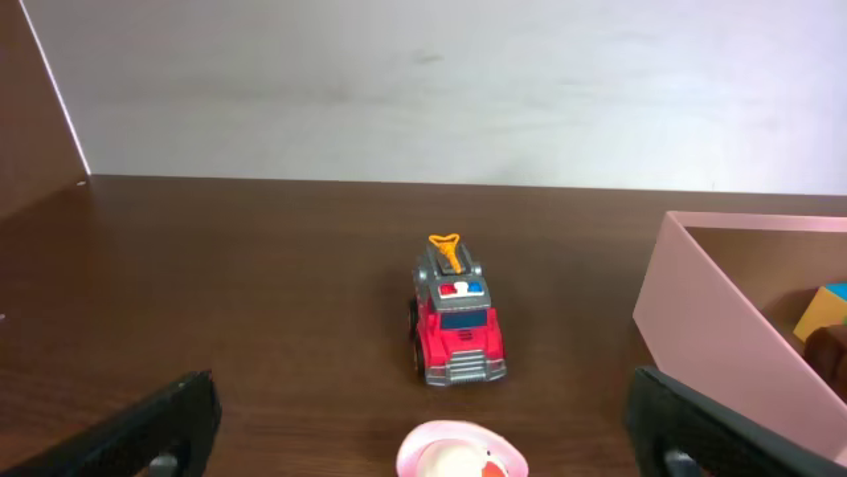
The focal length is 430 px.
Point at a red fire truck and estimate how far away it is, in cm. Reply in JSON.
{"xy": [454, 326], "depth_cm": 29.7}
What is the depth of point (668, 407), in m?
0.079
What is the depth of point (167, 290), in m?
0.400
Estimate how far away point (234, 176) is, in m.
0.642
